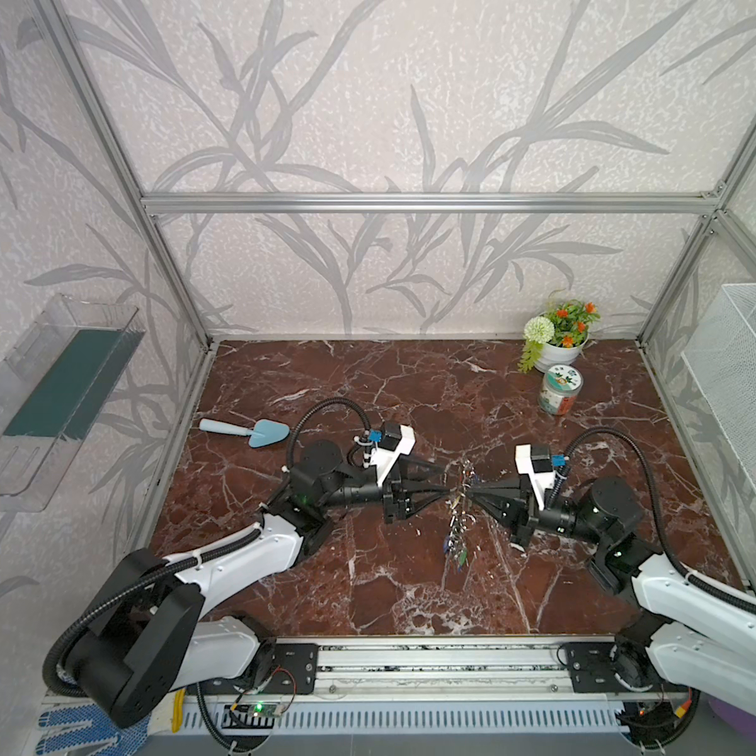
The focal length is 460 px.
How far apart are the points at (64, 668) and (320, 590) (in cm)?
45.2
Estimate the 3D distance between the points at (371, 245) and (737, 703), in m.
0.987
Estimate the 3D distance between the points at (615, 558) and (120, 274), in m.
1.022
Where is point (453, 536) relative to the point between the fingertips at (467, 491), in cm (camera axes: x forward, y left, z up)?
3.6, 1.7, -8.0
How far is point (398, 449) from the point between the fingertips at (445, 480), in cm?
11.1
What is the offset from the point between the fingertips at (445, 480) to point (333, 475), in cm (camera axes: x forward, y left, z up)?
-8.9, 15.8, 2.6
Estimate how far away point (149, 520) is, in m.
0.944
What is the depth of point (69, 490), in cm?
79.4
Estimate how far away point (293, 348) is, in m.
1.227
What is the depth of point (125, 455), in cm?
94.8
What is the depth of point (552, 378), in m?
1.049
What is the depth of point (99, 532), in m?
0.862
